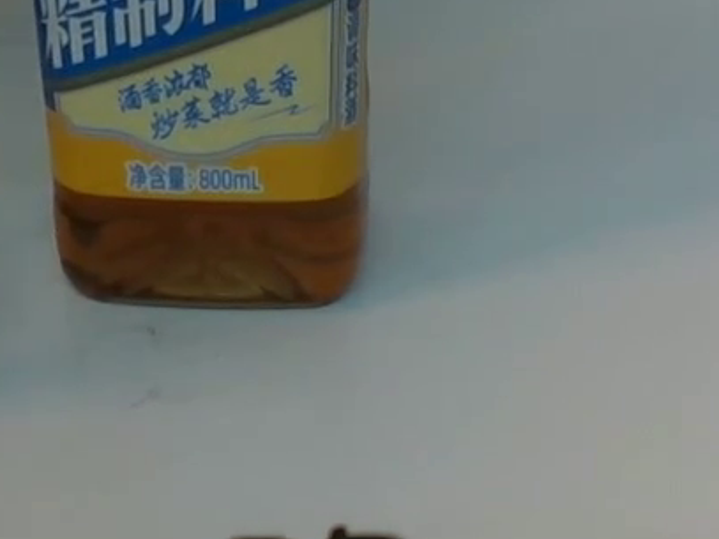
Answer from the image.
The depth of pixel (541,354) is 38.1 centimeters.
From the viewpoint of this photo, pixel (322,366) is 37.5 centimeters away.
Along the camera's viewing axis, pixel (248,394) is 36.6 centimeters out.
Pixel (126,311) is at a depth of 38.9 centimeters.
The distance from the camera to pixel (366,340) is 38.4 centimeters.
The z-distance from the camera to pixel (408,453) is 35.3 centimeters.
